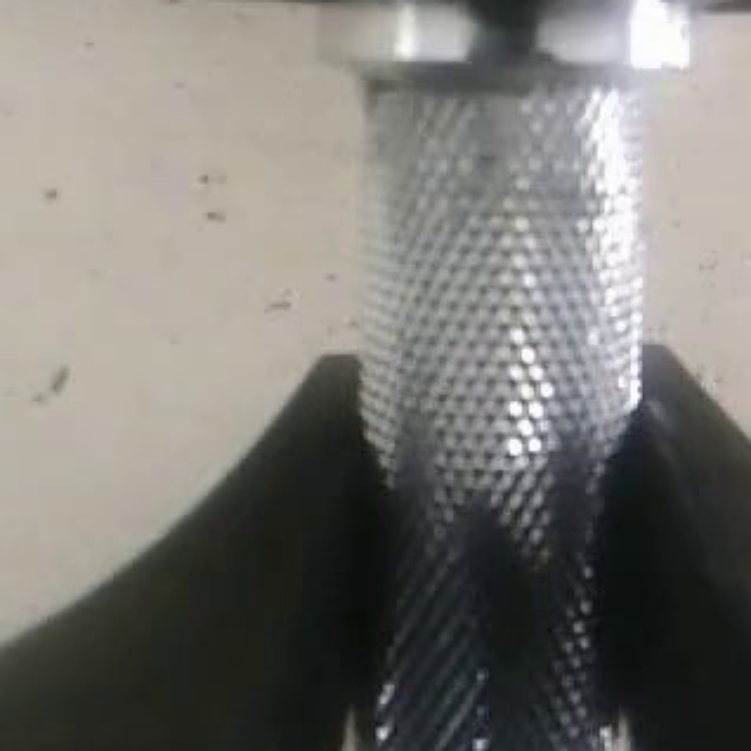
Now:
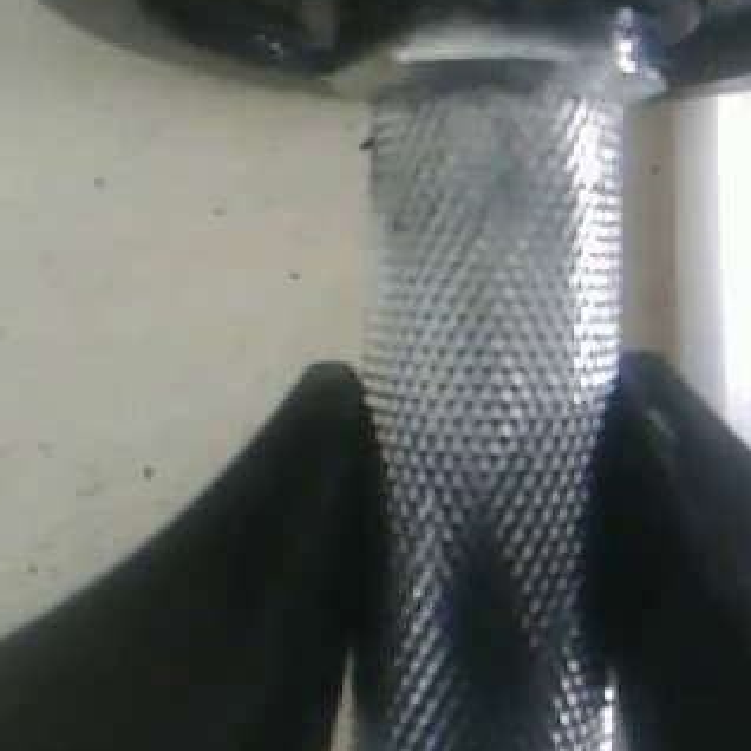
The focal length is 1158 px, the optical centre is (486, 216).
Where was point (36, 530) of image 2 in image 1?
[665, 310]
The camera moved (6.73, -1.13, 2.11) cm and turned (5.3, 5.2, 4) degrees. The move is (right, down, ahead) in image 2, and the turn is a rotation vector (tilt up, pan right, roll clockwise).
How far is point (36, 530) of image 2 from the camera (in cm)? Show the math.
Same point in image 1: (665, 310)
Lens distortion: small
Corrected for the turn = (665, 310) rotated by (-5.3, -5.2, -4) degrees = (570, 408)
Parallax in x = 570 - 36 = 534 px
Pixels from centre = 570 - 486 = 84 px
Depth = (focal length × move right - pixels from centre × move ahead) / parallax = (1158 × 6.73 - 84 × 2.11) / 534 = (7793.34 - 177.24) / 534 = 7616.1 / 534 = 14.3 cm
